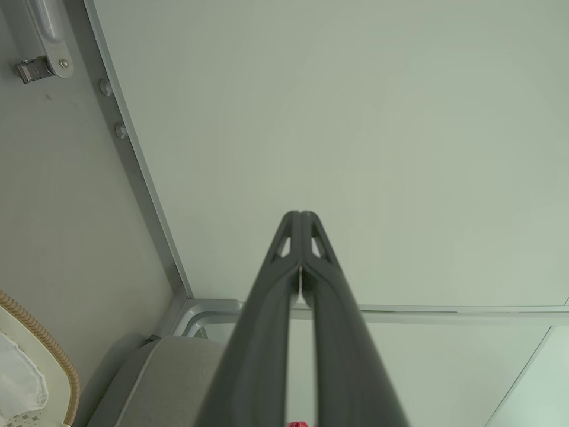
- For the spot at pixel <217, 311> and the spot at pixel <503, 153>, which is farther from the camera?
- the spot at pixel <217, 311>
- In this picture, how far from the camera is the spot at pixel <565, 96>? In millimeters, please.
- 492 mm
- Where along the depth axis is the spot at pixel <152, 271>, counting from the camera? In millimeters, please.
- 836 mm
